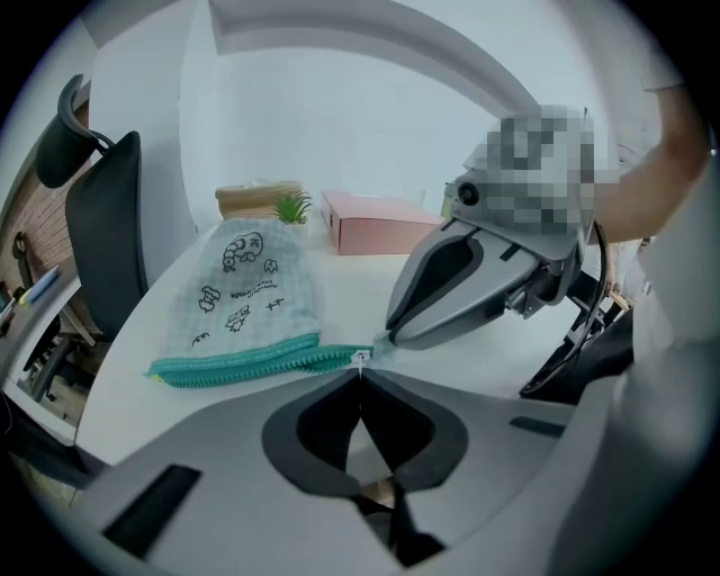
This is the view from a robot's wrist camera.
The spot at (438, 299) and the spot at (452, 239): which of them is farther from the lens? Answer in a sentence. For the spot at (438, 299) versus the spot at (452, 239), the deeper object is the spot at (452, 239).
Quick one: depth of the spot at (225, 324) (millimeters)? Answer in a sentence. The spot at (225, 324) lies at roughly 118 millimeters from the camera.
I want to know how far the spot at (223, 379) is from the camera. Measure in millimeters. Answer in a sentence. The estimated depth of the spot at (223, 379) from the camera is 89 millimeters.
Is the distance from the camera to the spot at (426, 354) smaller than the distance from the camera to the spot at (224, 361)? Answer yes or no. No.
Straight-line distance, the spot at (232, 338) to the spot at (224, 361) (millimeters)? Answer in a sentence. From the spot at (232, 338) to the spot at (224, 361) it is 21 millimeters.
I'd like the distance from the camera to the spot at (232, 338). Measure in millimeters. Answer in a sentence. The camera is separated from the spot at (232, 338) by 108 millimeters.
